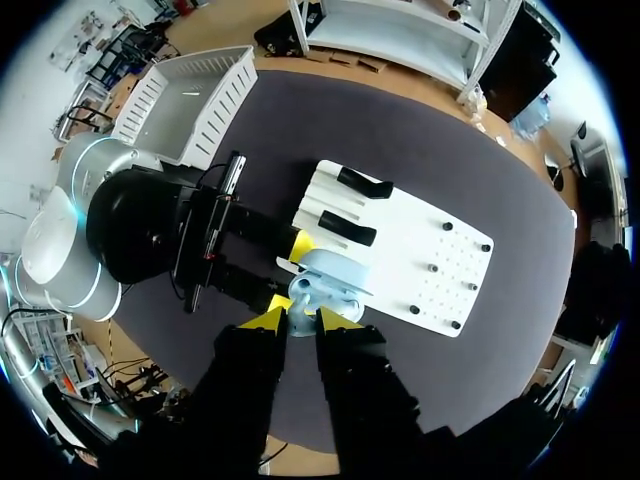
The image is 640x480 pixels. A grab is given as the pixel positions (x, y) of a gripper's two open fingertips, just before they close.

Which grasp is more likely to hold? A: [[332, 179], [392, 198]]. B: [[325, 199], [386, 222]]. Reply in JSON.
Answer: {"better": "A", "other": "misses"}

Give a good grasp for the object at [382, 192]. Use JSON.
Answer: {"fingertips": [[357, 201], [369, 173]]}

